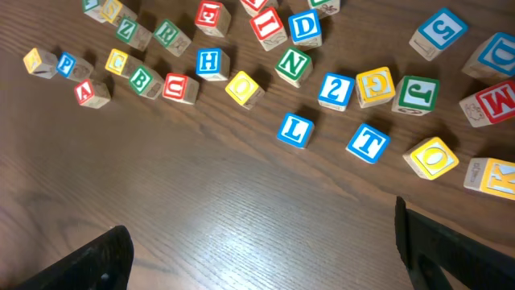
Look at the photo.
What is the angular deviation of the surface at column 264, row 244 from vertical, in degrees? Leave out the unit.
90
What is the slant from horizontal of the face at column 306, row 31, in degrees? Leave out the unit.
2
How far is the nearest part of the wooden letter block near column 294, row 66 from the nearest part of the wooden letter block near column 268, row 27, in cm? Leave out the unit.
2
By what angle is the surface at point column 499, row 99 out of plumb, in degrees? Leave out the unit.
89
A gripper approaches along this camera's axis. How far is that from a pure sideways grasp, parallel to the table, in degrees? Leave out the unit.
74
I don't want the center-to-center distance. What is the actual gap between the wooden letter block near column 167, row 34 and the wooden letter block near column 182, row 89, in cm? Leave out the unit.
3
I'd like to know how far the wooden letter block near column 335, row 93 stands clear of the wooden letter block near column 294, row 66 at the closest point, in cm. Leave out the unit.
2
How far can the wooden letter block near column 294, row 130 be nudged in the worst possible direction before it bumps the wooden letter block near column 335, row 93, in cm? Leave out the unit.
2
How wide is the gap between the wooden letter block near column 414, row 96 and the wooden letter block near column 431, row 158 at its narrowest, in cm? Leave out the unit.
2
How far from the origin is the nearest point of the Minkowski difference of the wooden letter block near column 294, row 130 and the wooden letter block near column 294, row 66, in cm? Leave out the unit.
3
